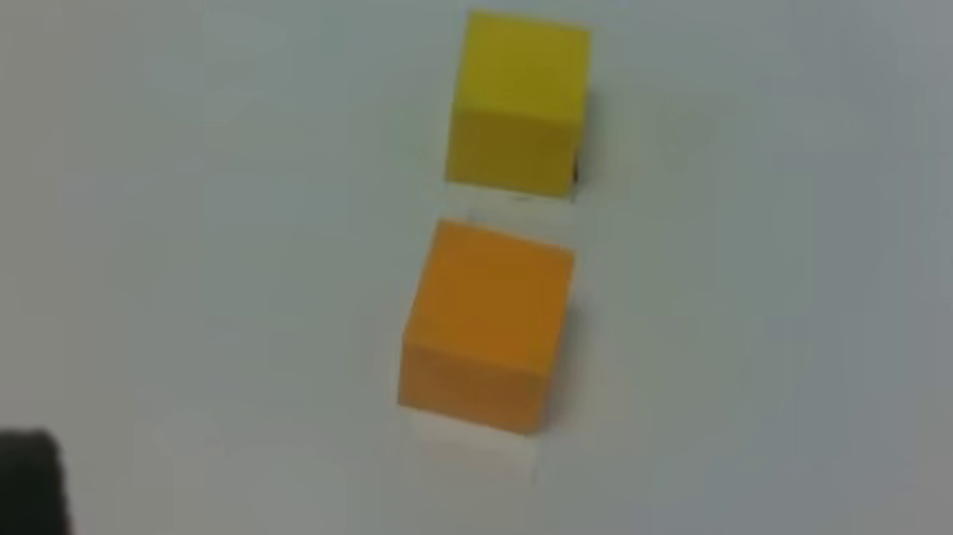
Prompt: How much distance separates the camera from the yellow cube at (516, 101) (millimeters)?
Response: 411

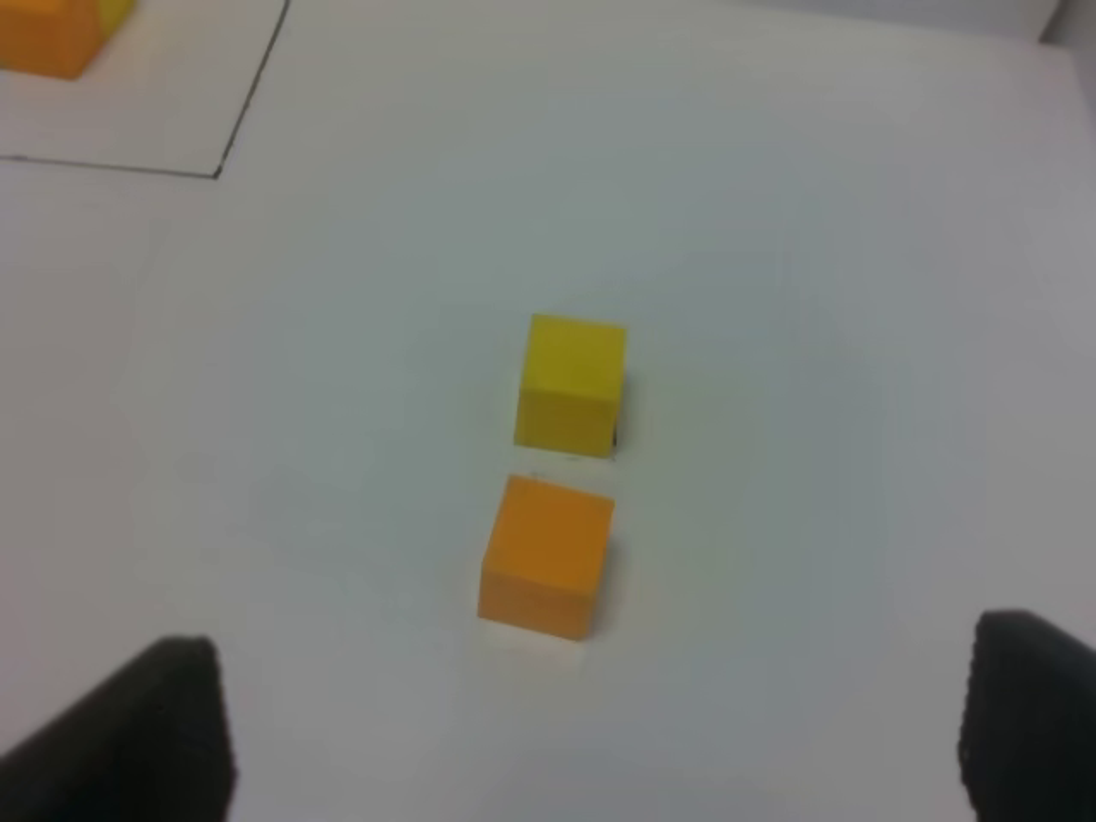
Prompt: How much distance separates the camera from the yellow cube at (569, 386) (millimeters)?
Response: 410

